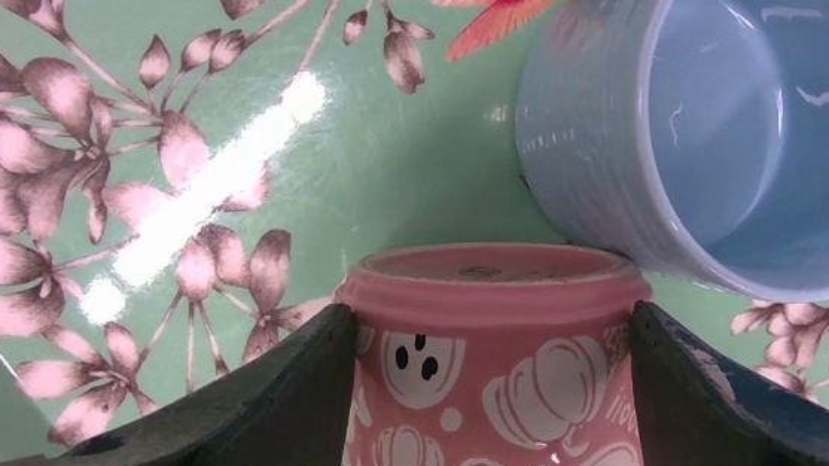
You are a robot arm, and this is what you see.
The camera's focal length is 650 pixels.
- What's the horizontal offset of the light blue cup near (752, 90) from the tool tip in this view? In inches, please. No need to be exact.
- That's 3 in to the right.
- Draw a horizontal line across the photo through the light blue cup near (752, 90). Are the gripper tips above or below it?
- The gripper tips appear below the light blue cup near (752, 90) in the photo.
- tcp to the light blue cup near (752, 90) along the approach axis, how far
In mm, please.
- Estimated 93 mm.
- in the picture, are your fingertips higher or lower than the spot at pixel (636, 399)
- The fingertips are higher in the picture.
